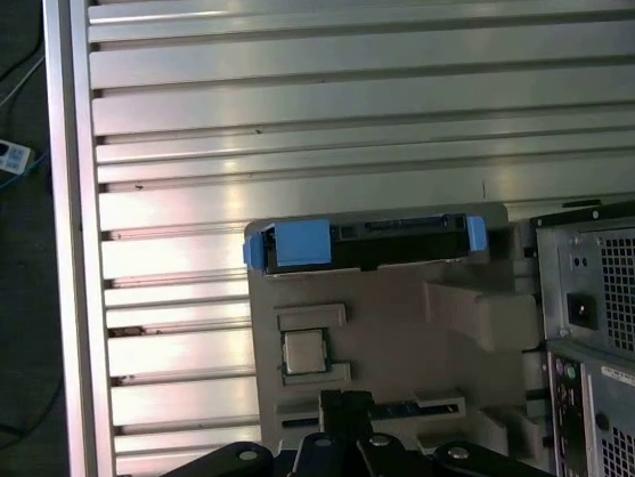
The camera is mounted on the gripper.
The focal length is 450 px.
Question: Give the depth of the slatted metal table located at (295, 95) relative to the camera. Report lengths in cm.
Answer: 38.1

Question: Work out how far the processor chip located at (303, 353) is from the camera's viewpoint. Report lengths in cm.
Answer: 35.6

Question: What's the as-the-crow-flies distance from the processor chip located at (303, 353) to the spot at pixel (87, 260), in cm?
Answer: 19.4

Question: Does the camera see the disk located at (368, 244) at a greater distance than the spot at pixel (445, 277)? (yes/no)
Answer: no

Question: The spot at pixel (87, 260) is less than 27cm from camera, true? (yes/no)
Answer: no

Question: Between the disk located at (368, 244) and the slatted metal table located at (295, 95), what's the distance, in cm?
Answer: 20.6

